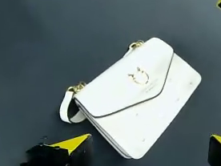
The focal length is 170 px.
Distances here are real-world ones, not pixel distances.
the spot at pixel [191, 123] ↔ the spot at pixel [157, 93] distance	12.3 centimeters.
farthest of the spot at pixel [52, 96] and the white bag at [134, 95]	The spot at pixel [52, 96].
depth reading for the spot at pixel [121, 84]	26.7 centimeters.
